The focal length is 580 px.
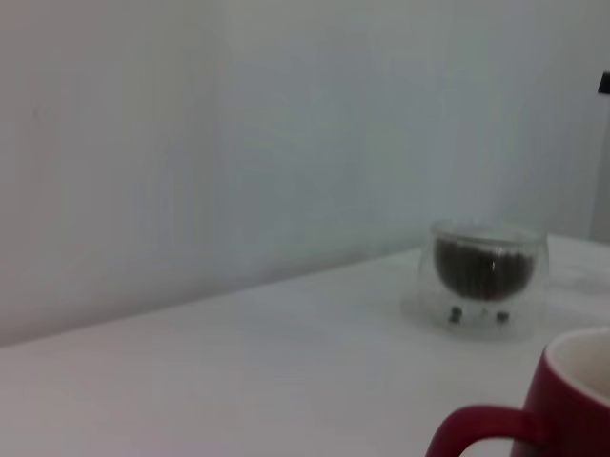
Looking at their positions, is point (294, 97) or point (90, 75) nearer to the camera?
point (90, 75)

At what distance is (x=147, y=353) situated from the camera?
0.45m

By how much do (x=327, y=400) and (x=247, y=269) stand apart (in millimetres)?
217

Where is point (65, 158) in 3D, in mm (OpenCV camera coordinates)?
(-172, -54, 432)

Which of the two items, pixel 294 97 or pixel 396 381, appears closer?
pixel 396 381

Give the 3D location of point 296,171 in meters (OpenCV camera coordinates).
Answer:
(-0.002, -0.060, 0.587)

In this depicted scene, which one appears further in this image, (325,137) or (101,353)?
(325,137)

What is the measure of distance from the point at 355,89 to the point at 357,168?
0.282ft

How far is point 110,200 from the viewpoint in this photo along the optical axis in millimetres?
463

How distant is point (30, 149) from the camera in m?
0.41

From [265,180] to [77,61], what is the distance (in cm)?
20.1

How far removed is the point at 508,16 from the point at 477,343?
514 mm

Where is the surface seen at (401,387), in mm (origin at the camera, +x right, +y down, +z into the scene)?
(73, 111, 411)

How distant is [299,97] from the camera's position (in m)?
0.57

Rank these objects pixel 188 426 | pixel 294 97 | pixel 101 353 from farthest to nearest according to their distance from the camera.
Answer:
pixel 294 97 → pixel 101 353 → pixel 188 426

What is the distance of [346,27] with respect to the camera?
1.945 ft

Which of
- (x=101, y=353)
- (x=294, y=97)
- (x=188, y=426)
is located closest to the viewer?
(x=188, y=426)

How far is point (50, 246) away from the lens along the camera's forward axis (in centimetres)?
44.4

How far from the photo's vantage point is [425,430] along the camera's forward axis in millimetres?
361

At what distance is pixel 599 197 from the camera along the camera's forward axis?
110.0 centimetres

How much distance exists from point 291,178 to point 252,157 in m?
0.06

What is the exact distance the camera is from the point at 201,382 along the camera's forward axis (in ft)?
1.34

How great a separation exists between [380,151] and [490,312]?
0.788 ft
